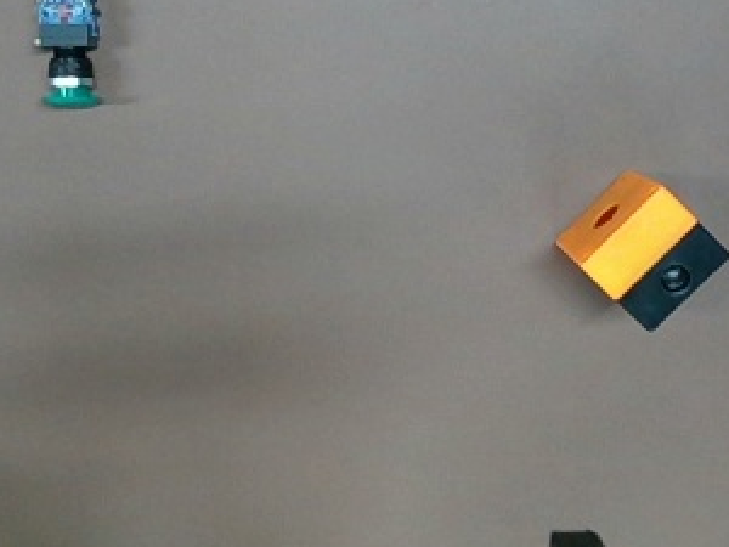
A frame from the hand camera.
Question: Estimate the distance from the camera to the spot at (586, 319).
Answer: about 26.8 inches

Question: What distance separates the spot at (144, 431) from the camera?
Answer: about 27.3 inches

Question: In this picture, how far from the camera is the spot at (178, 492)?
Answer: about 27.8 inches

